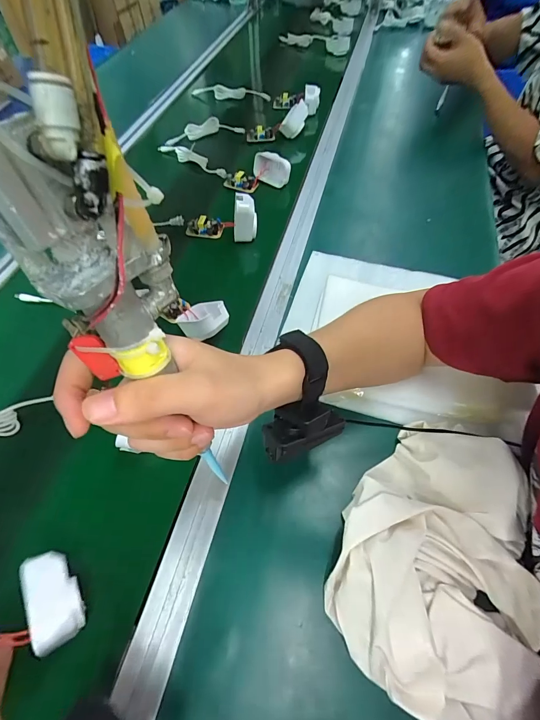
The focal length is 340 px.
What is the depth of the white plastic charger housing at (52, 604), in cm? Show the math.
Edges: (43, 554), (60, 647)
Actual span ≈ 7.8 cm
Apparent span = √((60 − 43)² + (647 − 554)²) = 95 px
Depth = focal length × actual span / apparent span = 340 × 7.8 / 95 = 27.9 cm
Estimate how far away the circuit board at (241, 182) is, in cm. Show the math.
Edges: (226, 176), (256, 188)
Actual span ≈ 6.1 cm
Apparent span = √((256 − 226)² + (188 − 176)²) = 32 px
Depth = focal length × actual span / apparent span = 340 × 6.1 / 32 = 64.8 cm
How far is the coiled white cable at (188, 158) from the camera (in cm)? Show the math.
Edges: (159, 146), (227, 176)
Actual span ≈ 15.3 cm
Apparent span = √((227 − 159)² + (176 − 146)²) = 74 px
Depth = focal length × actual span / apparent span = 340 × 15.3 / 74 = 70.3 cm
